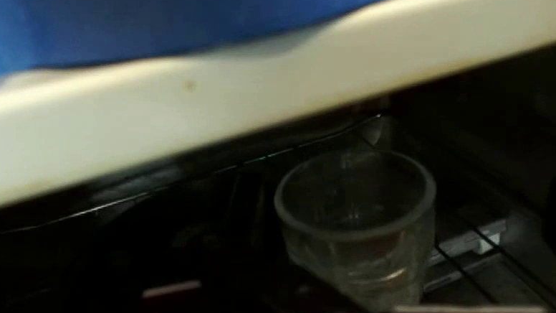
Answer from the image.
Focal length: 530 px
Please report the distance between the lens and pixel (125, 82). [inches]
approximately 2.9 in
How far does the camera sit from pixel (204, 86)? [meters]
approximately 0.077 m
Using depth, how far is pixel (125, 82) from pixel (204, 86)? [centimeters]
approximately 1.1 cm
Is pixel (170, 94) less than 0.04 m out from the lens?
no
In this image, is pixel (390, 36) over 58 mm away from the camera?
yes
